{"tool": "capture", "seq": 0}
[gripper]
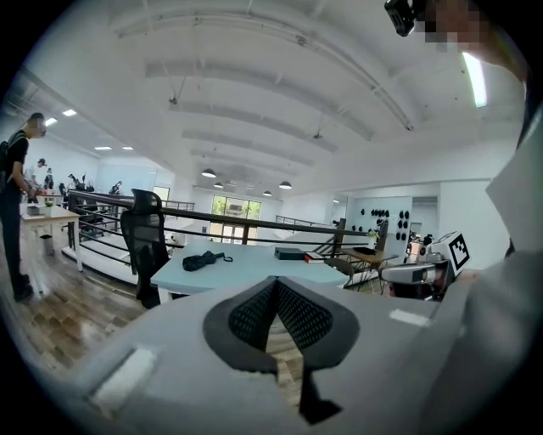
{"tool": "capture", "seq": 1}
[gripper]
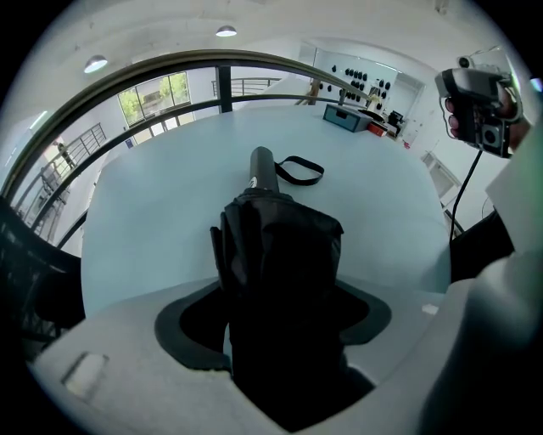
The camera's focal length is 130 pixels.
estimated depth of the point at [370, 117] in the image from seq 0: 216 cm
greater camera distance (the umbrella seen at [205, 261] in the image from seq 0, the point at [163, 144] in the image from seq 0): the point at [163, 144] in the image from seq 0
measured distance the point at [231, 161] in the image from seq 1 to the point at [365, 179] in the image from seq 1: 25 cm
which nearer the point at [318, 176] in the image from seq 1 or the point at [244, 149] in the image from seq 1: the point at [318, 176] in the image from seq 1
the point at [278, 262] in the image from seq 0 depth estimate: 99 cm
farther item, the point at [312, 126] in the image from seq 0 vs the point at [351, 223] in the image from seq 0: the point at [351, 223] in the image from seq 0
